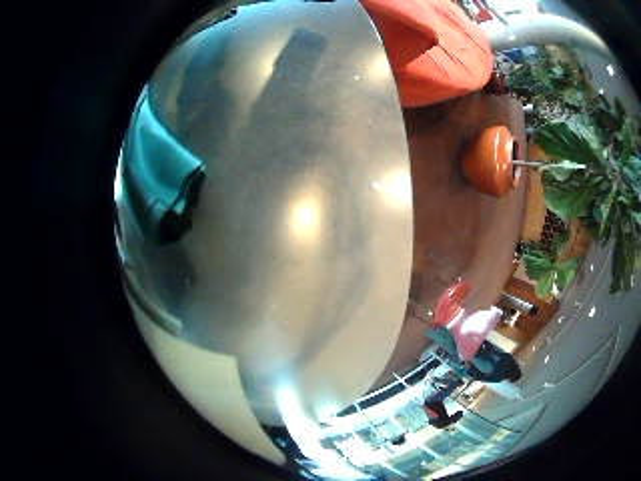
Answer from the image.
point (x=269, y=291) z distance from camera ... 0.054 metres
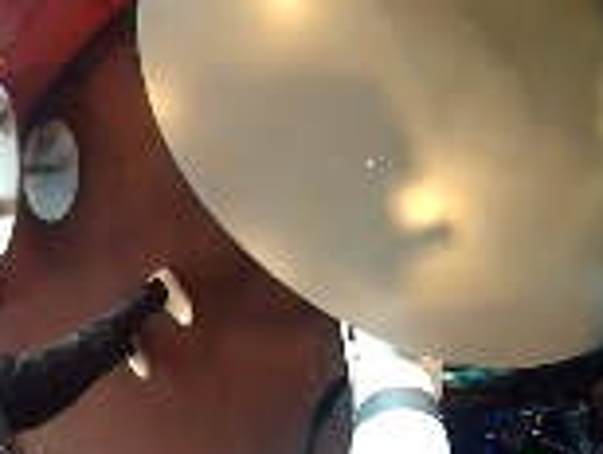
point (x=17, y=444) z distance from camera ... 1.889 metres
